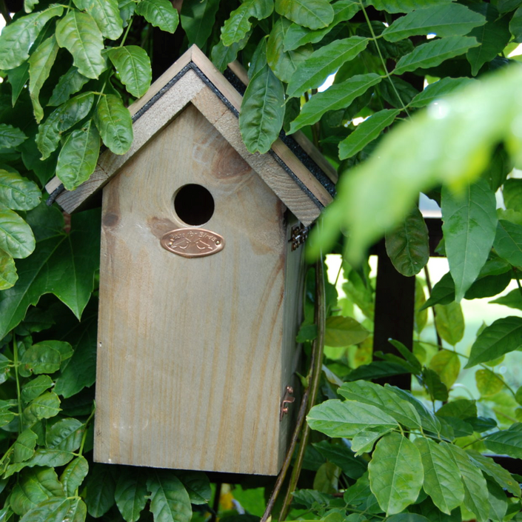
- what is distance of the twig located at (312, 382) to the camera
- about 67.2 cm
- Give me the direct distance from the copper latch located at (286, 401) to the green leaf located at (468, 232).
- about 19.9 cm
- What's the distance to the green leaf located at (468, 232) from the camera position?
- about 49.3 cm
